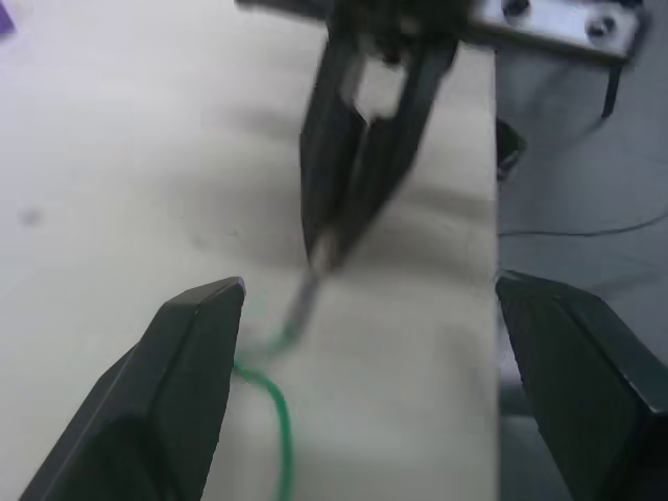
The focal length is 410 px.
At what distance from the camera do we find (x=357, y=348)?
0.123 m

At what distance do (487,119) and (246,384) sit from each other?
160 mm

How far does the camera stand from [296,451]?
0.345 feet

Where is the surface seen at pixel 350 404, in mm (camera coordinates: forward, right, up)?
(114, 5, -43)

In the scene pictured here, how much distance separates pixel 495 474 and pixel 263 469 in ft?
0.199

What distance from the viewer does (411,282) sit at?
137 mm

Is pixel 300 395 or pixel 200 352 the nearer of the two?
pixel 200 352

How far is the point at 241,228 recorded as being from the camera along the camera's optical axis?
0.477 ft

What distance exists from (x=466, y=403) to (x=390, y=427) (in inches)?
0.91

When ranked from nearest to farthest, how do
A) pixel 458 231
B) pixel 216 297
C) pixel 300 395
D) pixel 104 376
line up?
1. pixel 104 376
2. pixel 216 297
3. pixel 300 395
4. pixel 458 231

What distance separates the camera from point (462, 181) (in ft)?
0.552

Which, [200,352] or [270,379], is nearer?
[200,352]

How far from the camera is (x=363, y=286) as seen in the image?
135 mm

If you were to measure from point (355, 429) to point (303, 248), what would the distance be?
0.198ft

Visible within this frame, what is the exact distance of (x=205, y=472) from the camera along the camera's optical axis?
7.1 centimetres

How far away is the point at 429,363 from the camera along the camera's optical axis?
0.399 feet

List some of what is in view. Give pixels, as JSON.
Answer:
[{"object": "cord", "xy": [280, 405]}]

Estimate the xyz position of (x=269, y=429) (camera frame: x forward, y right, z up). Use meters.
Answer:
(0.108, -0.017, -0.048)
